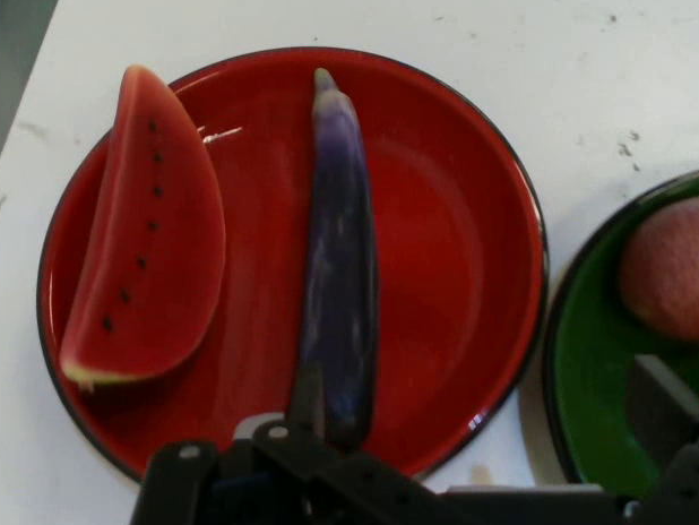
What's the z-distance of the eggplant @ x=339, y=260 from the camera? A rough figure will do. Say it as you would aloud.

three hundred nineteen millimetres

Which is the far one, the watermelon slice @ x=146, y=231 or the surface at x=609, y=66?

the surface at x=609, y=66

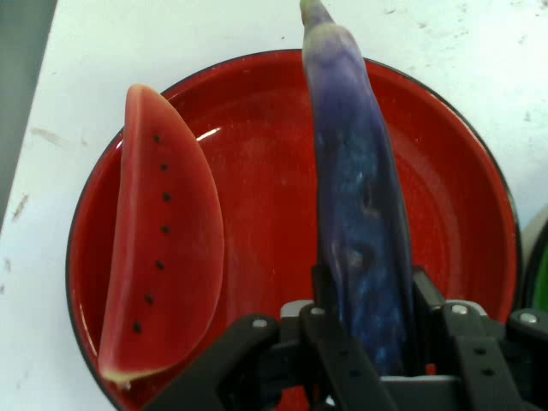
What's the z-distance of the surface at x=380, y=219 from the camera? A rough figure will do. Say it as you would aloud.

one hundred sixty-three millimetres

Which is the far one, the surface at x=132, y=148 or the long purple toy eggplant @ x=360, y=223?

the surface at x=132, y=148

